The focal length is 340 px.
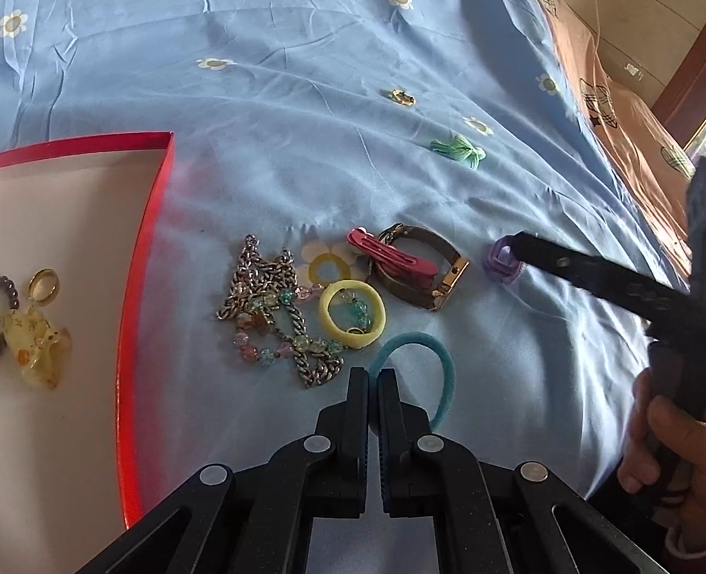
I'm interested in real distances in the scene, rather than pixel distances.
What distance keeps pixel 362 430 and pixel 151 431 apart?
99 mm

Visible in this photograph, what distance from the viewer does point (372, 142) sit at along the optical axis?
266 millimetres

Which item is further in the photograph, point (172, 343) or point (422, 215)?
point (422, 215)

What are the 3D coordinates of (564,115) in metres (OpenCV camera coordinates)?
(0.392, -0.326, 0.477)

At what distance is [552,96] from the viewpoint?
47.3 cm

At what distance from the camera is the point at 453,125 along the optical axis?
353 millimetres

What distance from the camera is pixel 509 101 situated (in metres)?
0.495

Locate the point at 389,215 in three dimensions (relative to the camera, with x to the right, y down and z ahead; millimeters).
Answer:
(26, -51, 236)

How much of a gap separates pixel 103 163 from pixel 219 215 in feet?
0.385

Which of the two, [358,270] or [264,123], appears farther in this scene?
[264,123]

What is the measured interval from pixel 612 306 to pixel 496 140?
245 millimetres

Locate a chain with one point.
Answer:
[272,311]

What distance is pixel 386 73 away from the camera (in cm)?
39.8

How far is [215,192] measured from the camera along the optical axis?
208 millimetres

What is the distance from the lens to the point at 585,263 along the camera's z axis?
139 millimetres

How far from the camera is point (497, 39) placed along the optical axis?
474mm

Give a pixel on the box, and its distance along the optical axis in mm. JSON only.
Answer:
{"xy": [138, 284], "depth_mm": 148}

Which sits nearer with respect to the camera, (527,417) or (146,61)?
(527,417)

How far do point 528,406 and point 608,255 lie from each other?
0.252 m
